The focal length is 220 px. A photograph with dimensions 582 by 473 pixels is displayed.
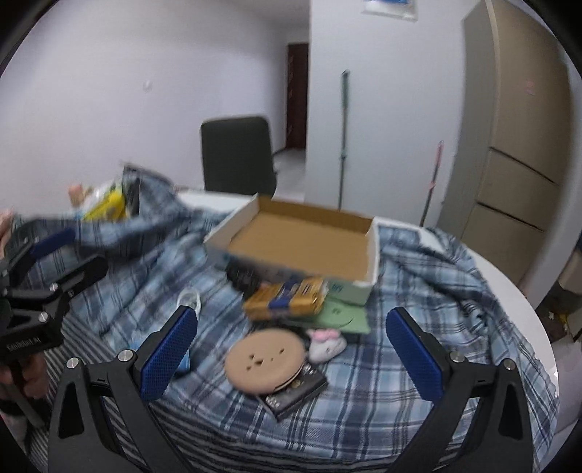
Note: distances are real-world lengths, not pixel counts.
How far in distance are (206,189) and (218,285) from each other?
3.457 feet

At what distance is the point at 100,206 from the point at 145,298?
0.652 ft

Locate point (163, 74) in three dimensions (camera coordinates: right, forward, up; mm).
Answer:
(-1083, 1270, 1440)

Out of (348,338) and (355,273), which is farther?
(355,273)

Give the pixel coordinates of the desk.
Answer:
(509, 287)

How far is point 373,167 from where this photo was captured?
126.9 centimetres

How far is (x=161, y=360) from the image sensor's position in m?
0.067

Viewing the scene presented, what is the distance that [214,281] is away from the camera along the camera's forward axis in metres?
0.314

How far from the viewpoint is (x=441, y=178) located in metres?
1.115

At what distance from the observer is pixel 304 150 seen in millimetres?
3996

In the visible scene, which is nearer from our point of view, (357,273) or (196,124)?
(357,273)

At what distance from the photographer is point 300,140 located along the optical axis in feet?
12.695

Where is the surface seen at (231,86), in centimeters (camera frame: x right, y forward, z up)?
(-70.4, 214.3, 188.4)

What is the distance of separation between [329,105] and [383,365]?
4.474 feet

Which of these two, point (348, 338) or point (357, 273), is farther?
point (357, 273)

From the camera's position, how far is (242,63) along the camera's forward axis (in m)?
2.122

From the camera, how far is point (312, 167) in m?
1.428

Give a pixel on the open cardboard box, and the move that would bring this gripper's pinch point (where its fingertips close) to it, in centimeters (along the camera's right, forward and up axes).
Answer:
(305, 238), offset (2.6, 26.7, 4.4)

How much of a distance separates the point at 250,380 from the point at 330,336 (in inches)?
3.61

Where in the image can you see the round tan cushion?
(265, 360)
